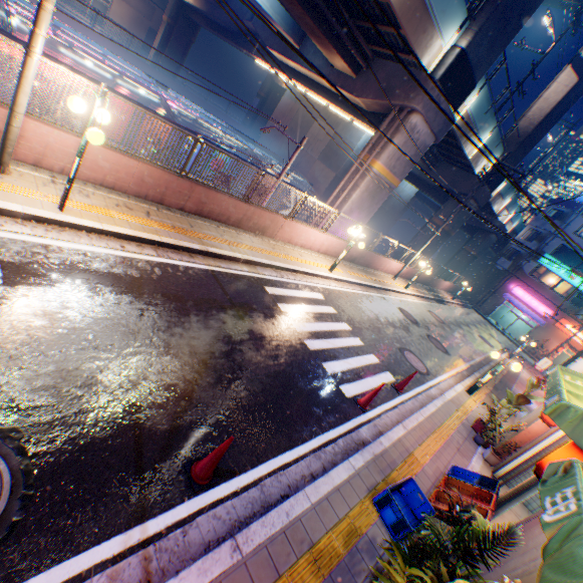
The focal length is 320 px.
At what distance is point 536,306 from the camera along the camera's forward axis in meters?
37.9

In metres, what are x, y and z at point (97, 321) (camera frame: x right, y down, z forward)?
(-3.17, 0.49, 5.21)

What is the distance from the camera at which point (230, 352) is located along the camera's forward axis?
6593 mm

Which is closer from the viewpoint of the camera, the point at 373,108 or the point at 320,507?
the point at 320,507

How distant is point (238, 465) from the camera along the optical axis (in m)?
4.78

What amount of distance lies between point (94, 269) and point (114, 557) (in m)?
4.65

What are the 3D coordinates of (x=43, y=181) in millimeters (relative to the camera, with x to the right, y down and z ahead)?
(-5428, -2421, 6891)

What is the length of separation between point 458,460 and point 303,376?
185 inches

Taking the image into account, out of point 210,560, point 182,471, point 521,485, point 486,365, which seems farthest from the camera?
point 486,365

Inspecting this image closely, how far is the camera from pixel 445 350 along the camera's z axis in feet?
55.5

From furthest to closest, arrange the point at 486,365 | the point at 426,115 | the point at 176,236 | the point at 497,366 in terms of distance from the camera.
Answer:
1. the point at 486,365
2. the point at 426,115
3. the point at 497,366
4. the point at 176,236

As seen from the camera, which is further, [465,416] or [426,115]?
[426,115]

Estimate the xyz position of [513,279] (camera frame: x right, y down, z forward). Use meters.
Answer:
(26.91, -1.50, 39.38)

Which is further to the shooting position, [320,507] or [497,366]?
[497,366]

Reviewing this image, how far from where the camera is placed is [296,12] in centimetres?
1399

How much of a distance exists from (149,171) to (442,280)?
30736mm

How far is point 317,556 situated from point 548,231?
45.8 metres

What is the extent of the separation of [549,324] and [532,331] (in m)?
1.81

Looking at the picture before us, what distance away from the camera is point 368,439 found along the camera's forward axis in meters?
7.14

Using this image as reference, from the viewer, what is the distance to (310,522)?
14.9ft

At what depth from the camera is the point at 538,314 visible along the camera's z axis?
125 ft

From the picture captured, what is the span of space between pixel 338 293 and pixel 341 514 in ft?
31.1

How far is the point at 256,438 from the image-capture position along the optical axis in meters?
5.35
